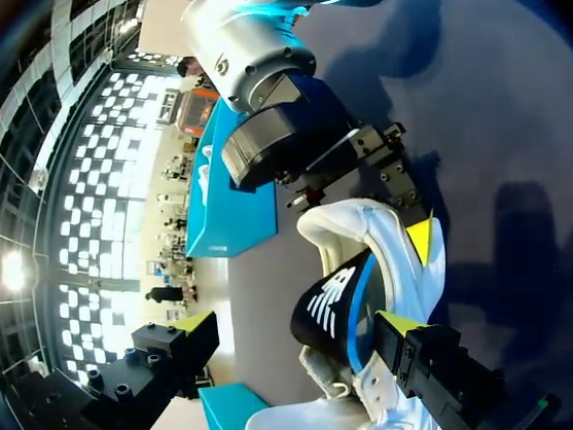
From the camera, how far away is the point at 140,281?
509.4cm

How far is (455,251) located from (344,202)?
0.116 metres

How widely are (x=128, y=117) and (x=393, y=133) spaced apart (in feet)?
24.867

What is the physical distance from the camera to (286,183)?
14.6 cm

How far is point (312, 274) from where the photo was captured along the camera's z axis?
31.7 centimetres

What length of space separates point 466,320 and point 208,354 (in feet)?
0.656

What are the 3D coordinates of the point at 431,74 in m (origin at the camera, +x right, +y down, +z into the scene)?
(0.164, -0.169, 0.171)

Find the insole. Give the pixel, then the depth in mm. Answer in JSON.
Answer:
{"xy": [332, 300], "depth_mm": 121}

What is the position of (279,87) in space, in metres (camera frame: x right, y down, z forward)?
(-0.006, -0.097, 0.145)

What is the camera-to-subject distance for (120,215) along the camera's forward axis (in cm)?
509.1

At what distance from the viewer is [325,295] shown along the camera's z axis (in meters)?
0.131

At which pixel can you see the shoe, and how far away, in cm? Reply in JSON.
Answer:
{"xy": [375, 228], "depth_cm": 13.3}

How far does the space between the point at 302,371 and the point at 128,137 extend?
7408mm

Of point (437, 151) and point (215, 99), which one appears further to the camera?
point (215, 99)

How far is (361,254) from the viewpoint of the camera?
139 mm

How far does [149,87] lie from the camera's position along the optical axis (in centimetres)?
516.2

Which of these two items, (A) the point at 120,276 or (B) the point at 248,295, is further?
(A) the point at 120,276

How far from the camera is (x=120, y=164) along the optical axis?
508.4 cm

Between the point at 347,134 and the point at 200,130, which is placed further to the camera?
the point at 200,130
